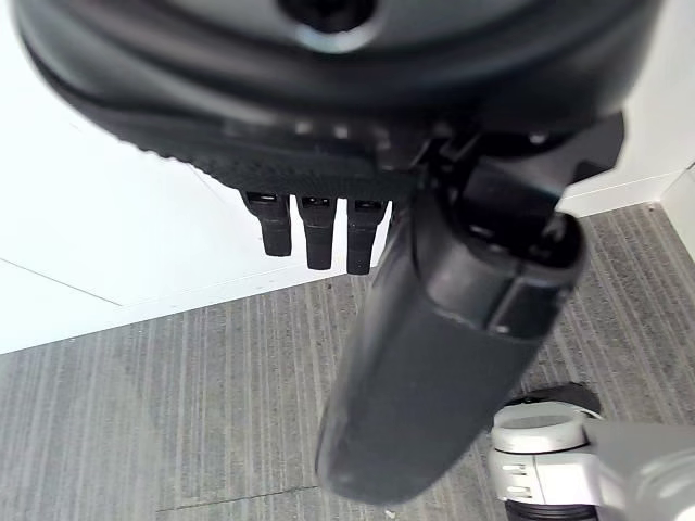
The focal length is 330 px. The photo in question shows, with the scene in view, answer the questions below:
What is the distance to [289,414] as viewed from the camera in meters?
0.693

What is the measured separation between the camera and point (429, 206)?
0.062 meters

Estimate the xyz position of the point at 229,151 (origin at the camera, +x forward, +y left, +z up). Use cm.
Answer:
(6.1, 2.4, 2.2)

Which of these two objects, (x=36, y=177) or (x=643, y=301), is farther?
(x=643, y=301)

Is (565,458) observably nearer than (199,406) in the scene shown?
Yes

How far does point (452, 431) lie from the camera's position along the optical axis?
0.082 metres

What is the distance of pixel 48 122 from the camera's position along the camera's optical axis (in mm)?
363

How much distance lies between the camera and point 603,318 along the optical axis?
0.640 meters

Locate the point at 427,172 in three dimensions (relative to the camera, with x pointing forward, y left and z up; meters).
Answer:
(0.064, -0.012, 0.020)

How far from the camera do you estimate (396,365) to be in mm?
72

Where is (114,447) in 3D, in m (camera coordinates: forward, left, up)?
(0.744, 0.556, -0.391)

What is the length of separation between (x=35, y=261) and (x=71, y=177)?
0.927 ft

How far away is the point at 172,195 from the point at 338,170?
1.722ft

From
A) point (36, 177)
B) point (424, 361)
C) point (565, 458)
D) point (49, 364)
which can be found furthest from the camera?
point (49, 364)

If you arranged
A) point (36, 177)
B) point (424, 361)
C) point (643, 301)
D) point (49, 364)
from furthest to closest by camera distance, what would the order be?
point (49, 364) → point (643, 301) → point (36, 177) → point (424, 361)

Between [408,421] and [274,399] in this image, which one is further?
[274,399]

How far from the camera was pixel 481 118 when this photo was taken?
0.056m

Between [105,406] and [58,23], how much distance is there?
990 millimetres

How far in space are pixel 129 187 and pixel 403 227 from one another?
1.763 feet

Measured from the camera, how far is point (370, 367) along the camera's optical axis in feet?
0.247

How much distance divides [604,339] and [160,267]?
0.886m

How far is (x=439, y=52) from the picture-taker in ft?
0.157

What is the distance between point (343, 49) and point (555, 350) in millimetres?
721
